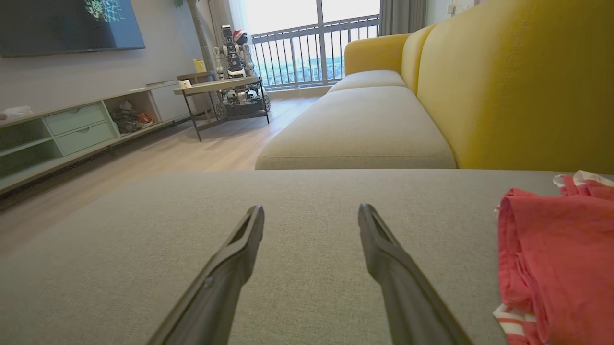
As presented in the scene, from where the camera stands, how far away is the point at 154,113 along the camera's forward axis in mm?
2379

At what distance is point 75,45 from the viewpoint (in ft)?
6.414

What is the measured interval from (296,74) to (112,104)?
253.1cm

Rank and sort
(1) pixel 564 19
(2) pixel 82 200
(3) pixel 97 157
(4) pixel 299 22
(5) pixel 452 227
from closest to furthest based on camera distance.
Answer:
(5) pixel 452 227 → (1) pixel 564 19 → (2) pixel 82 200 → (3) pixel 97 157 → (4) pixel 299 22

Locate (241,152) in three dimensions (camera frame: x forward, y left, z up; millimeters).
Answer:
(1768, 478, 145)

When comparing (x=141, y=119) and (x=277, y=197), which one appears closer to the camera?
(x=277, y=197)

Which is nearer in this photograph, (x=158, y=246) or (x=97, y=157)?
(x=158, y=246)

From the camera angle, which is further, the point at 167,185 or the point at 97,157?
the point at 97,157

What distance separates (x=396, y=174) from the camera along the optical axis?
40.9 centimetres

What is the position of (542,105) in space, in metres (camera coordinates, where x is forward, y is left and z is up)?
(0.430, -0.444, 0.126)

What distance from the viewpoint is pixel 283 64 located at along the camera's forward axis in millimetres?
3893

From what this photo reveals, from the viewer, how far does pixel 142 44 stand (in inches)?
98.59

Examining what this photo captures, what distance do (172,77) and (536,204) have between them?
351.1 cm

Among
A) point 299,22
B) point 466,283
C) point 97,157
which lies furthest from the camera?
point 299,22

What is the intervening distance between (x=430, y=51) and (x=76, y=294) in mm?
1347

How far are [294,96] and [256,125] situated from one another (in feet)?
5.294

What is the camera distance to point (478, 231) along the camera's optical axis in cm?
26.2

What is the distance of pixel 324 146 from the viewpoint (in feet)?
2.240

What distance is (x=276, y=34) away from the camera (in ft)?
12.228

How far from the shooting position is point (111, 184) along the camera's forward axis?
1560mm

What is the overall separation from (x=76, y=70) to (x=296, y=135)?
8.184ft

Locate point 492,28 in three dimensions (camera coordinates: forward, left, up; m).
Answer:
(0.475, -0.385, 0.297)

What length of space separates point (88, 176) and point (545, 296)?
8.030ft
